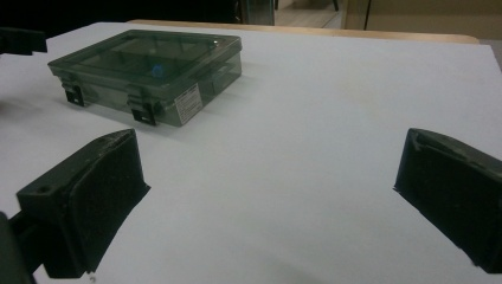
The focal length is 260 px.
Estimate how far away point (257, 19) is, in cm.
202.7
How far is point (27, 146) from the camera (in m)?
0.261
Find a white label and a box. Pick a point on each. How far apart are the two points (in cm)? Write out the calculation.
White label: at (188, 101), depth: about 25.6 cm
Box: at (152, 73), depth: about 26.5 cm
Difference across the image: about 5.0 cm
Depth difference = 26.5 - 25.6 = 0.9 cm
Distance = sqrt(difference across the image^2 + depth difference^2) = sqrt(5.0^2 + 0.9^2) = 5.1 cm
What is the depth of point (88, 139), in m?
0.260
